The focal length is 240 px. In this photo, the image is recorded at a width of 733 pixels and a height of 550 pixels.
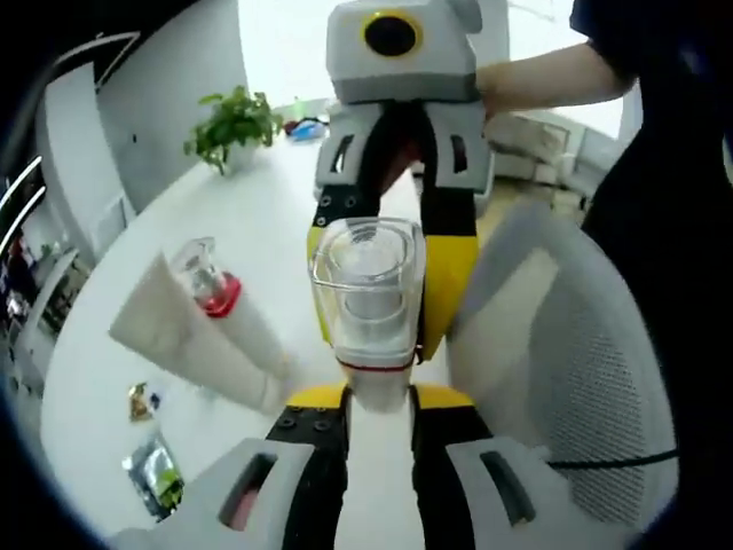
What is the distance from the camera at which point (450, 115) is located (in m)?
0.104

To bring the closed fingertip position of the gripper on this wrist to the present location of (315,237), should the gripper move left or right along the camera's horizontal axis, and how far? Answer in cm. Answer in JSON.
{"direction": "left", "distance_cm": 2.2}

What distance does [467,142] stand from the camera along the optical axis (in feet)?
0.322

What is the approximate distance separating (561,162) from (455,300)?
2481mm

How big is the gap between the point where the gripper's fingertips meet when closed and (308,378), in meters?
0.146

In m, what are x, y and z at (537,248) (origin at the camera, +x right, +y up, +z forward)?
(0.152, 0.024, 0.185)

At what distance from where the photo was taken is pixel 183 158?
1.890 meters

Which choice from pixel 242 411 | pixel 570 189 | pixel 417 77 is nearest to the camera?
pixel 417 77

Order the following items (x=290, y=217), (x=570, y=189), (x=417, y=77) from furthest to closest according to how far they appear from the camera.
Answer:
(x=570, y=189), (x=290, y=217), (x=417, y=77)

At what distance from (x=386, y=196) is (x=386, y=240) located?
1.472ft

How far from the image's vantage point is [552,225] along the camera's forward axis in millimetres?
169

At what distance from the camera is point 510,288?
21.6cm

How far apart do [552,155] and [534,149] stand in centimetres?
19.3

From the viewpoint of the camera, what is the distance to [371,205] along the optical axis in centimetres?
11.0

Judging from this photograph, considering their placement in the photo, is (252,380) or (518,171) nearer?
(252,380)

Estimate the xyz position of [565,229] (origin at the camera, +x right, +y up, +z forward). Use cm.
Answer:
(16.5, 3.8, 15.7)

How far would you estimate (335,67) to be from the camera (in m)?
0.092

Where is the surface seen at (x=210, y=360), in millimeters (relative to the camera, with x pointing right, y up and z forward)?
(-114, -60, 136)

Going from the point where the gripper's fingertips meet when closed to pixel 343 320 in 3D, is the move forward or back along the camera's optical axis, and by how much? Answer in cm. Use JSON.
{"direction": "back", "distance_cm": 5.7}

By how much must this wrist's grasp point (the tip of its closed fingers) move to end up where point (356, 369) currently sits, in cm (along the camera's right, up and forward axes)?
(-0.3, 1.8, -4.6)

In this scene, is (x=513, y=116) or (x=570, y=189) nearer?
(x=513, y=116)

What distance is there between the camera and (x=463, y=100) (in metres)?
0.102

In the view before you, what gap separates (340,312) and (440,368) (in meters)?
0.208

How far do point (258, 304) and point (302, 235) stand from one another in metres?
0.158

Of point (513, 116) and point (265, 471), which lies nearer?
point (265, 471)

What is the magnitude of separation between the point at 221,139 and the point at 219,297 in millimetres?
757

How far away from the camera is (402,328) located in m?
0.069
